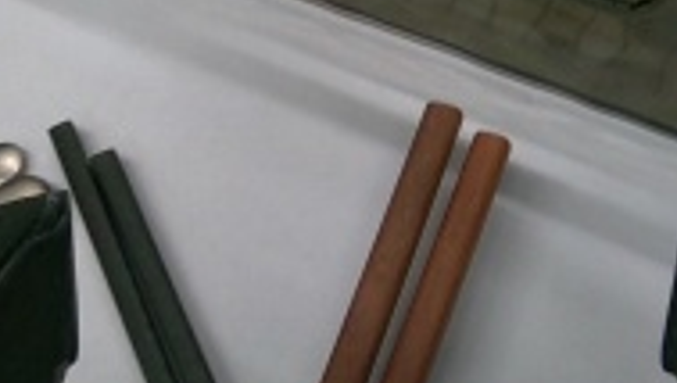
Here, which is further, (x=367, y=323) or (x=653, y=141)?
(x=653, y=141)

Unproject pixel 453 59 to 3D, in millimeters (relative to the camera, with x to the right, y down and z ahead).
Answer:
(27, -32, 190)

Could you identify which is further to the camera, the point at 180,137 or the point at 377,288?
the point at 180,137

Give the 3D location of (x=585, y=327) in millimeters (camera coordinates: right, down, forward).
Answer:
(47, 26, 152)

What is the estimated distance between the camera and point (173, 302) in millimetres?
154

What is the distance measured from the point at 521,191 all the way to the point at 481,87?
0.029m

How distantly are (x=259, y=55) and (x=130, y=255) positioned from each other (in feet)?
0.203

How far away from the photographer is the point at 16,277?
0.253 ft

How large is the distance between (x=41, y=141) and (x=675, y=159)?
5.66 inches

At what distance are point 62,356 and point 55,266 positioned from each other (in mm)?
11

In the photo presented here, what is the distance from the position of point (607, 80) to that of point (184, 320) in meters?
0.102

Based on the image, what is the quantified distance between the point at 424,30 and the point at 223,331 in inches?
3.32

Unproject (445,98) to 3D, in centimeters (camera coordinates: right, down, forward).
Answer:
(2.5, -2.2, 18.3)

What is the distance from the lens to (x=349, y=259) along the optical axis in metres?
0.161

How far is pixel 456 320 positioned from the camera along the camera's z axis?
0.507 ft

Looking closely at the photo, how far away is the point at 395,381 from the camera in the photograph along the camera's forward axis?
0.141 metres

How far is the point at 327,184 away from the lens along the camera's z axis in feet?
0.564

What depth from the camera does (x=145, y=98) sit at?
187 millimetres

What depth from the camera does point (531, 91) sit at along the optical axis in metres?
0.183

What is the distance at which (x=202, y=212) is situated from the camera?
169mm
